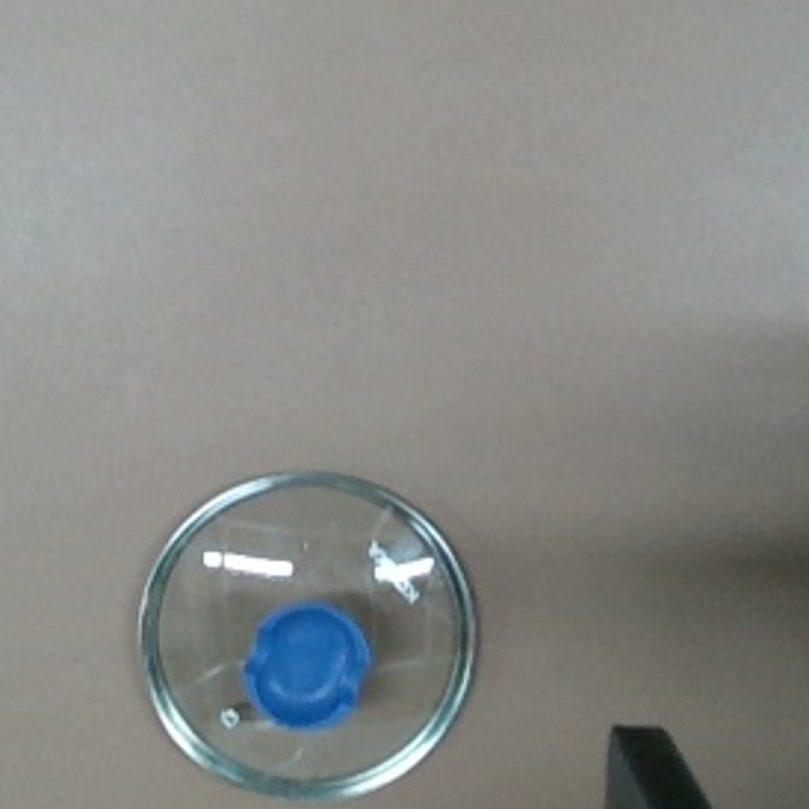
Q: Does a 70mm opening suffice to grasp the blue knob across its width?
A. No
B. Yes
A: B. Yes
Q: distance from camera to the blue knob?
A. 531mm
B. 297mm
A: A. 531mm
